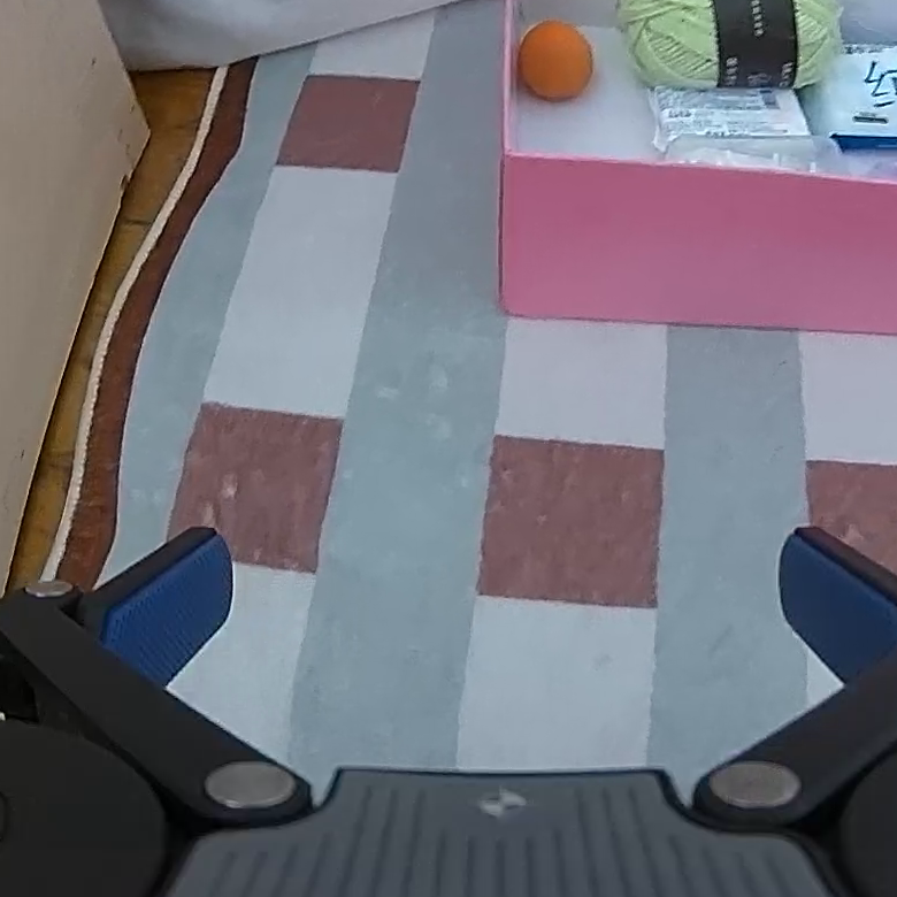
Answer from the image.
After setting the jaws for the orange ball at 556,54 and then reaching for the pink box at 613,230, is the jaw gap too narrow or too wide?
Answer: too narrow
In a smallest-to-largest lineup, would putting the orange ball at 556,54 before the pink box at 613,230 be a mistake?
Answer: no
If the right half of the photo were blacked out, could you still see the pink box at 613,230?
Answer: no
